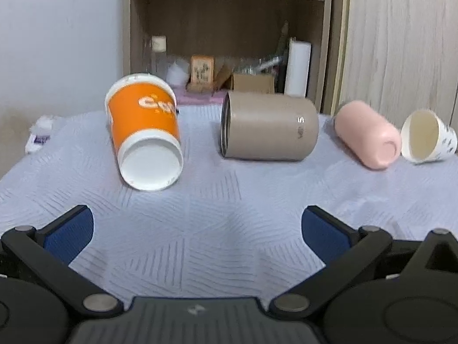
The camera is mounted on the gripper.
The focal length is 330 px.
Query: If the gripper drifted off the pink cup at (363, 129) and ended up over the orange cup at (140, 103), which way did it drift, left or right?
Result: left
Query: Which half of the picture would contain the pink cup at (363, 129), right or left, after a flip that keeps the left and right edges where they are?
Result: right
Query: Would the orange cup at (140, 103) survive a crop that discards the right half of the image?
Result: yes
